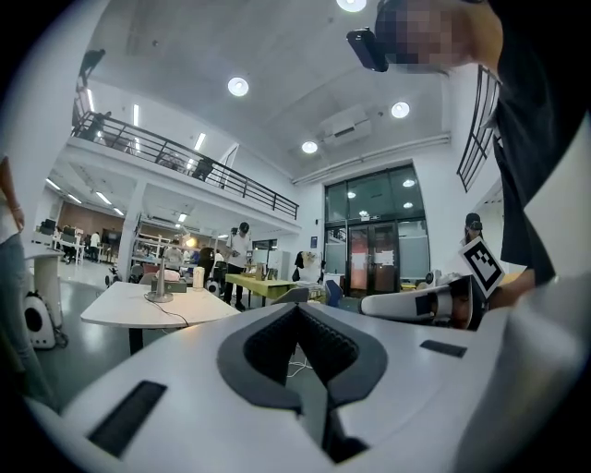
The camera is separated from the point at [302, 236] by 548 cm.
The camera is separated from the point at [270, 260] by 574 cm.
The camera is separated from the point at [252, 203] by 397 cm.
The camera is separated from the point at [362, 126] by 328 cm.
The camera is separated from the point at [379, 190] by 420 cm.
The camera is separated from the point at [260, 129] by 415 cm.
